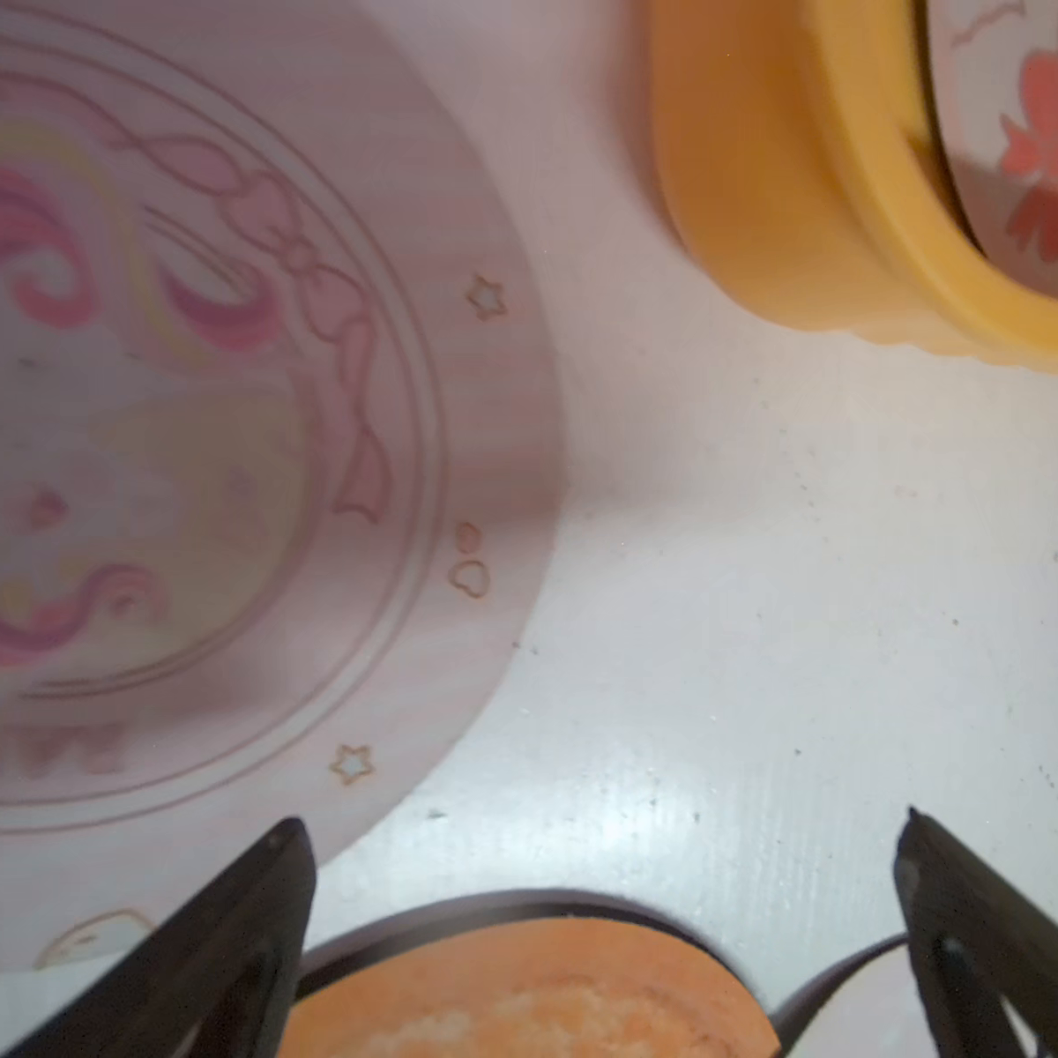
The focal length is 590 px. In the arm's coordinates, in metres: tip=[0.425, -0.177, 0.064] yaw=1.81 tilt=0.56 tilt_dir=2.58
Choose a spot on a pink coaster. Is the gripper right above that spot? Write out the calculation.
Pink coaster: at (158, 398)
Spot straight below the gripper: (512, 735)
Gap right in the image ≈ -0.064 m
Gap up in the image ≈ 0.070 m
Image right, in the arm's axes = (cos(yaw), sin(yaw)) = (cos(1.81), sin(1.81)) = (-0.237, 0.972)
Image up, in the arm's axes = (-sin(yaw), cos(yaw)) = (-0.972, -0.237)
Move = gap right * image right + gap up * image up = -0.064 * (-0.237, 0.972) + 0.070 * (-0.972, -0.237) = (-0.053, -0.079) m
Goal = tip + move = (0.425, -0.177) + (-0.053, -0.079) = (0.372, -0.256) m
Distance to move = sqrt((-0.053)^2 + (-0.079)^2) = 0.095 m
Lined up (within 0.02 m)? 0.095 >= 0.02, so no
